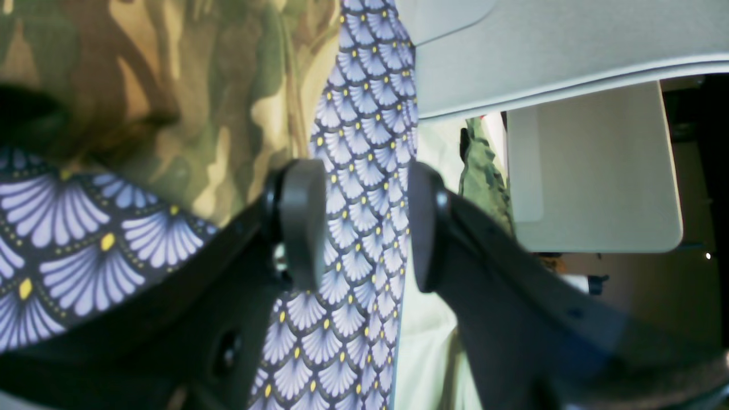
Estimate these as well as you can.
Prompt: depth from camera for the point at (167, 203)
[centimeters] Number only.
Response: 13.2

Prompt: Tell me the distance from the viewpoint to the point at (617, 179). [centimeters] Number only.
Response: 98.2

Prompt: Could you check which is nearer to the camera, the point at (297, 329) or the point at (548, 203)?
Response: point at (297, 329)

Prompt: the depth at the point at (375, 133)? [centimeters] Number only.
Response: 27.4

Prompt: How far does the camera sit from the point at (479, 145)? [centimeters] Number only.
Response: 65.5

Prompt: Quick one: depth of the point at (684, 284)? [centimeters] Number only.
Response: 272.8

